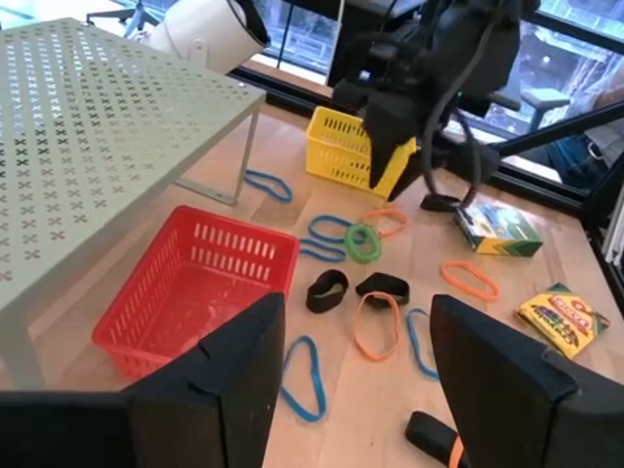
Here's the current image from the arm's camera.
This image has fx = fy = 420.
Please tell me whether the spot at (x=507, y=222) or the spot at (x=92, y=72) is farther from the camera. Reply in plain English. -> When the spot at (x=507, y=222) and the spot at (x=92, y=72) are compared by camera distance, the farther is the spot at (x=507, y=222).
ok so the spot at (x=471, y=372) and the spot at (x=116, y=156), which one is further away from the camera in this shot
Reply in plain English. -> As for the spot at (x=471, y=372) and the spot at (x=116, y=156), the farther away is the spot at (x=116, y=156).
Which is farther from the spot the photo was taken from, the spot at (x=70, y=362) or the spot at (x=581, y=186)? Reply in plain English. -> In terms of distance to the camera, between the spot at (x=70, y=362) and the spot at (x=581, y=186) the larger belongs to the spot at (x=581, y=186).
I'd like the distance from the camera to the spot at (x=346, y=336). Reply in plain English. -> The estimated depth of the spot at (x=346, y=336) from the camera is 38.8 cm.
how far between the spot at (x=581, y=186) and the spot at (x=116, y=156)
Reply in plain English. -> The spot at (x=116, y=156) lies at a distance from the spot at (x=581, y=186) of about 139.4 cm.
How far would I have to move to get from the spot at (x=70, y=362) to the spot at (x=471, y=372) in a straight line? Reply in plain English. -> A string stretched from the spot at (x=70, y=362) to the spot at (x=471, y=372) would measure 31.1 cm.
